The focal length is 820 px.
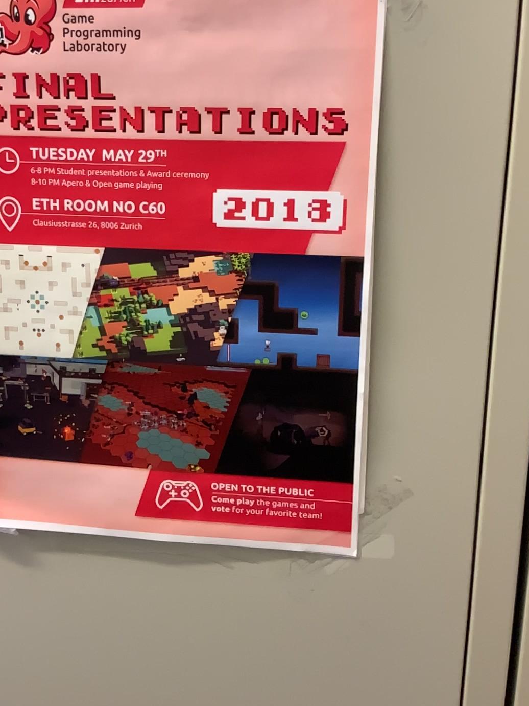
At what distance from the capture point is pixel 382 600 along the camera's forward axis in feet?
2.08

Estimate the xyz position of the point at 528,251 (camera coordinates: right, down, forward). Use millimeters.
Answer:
(176, -68, 552)

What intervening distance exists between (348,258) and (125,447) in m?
0.22

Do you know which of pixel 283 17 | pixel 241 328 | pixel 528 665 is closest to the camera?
pixel 283 17

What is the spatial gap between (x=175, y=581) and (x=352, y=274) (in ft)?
0.92

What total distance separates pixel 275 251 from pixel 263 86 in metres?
0.11

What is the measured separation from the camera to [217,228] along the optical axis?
0.57 metres

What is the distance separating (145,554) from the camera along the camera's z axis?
2.13 ft

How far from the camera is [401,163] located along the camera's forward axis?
547 mm

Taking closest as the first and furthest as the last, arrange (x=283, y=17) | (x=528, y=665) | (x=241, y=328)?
(x=283, y=17), (x=241, y=328), (x=528, y=665)

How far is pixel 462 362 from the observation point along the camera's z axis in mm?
577

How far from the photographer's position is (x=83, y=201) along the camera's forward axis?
1.87ft

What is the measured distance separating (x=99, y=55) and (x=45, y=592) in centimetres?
42

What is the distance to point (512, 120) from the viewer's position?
1.74 ft

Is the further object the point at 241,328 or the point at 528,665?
the point at 528,665

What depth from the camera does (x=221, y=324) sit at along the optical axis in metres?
0.58

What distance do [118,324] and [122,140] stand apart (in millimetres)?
131

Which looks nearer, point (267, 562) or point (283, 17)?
point (283, 17)

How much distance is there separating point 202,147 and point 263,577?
0.33 m

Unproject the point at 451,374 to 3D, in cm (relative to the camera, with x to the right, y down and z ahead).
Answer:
(13, 1, 58)

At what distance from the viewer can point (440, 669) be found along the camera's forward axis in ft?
2.11

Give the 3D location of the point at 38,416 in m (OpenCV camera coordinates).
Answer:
(-0.17, 0.05, 0.62)
